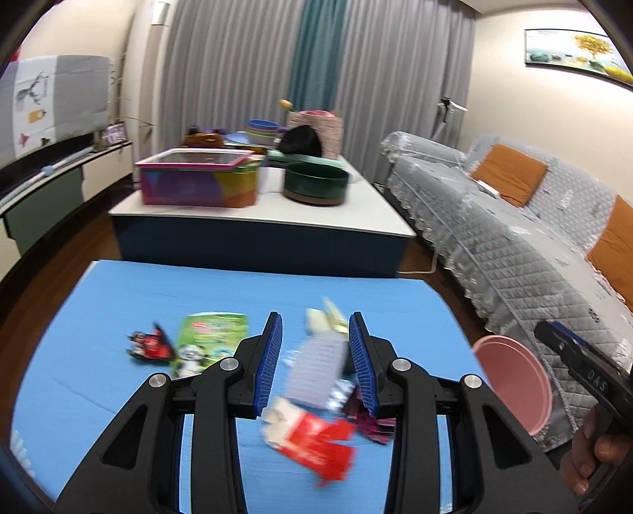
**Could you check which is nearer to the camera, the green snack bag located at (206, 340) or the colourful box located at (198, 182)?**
green snack bag

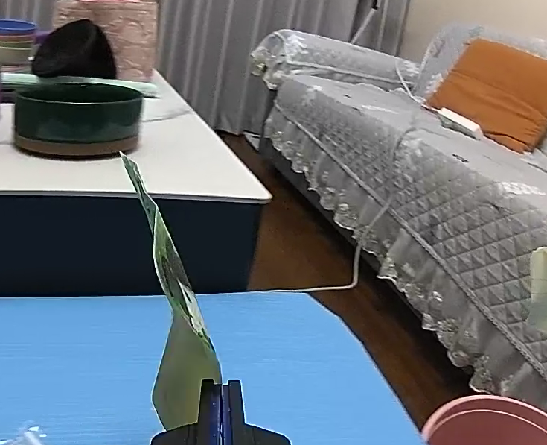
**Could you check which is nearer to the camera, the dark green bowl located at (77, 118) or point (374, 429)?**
point (374, 429)

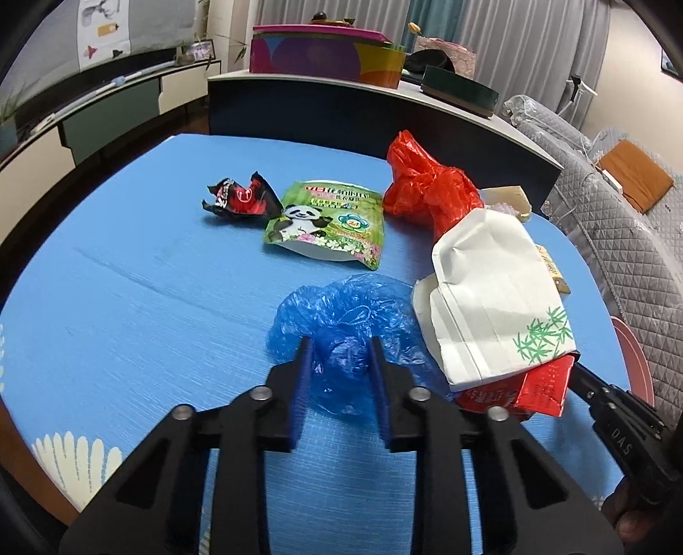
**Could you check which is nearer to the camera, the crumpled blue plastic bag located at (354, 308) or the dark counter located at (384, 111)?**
crumpled blue plastic bag

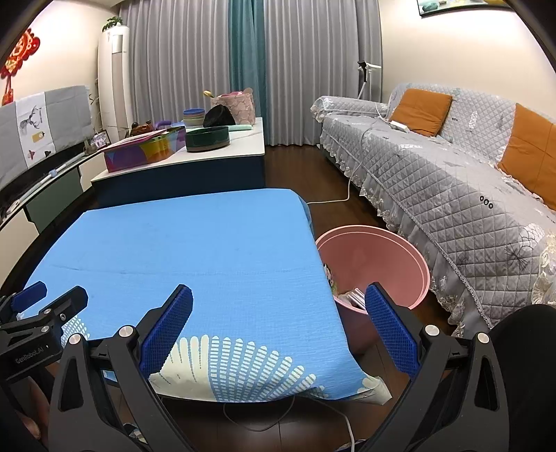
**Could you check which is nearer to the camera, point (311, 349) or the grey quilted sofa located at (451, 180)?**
point (311, 349)

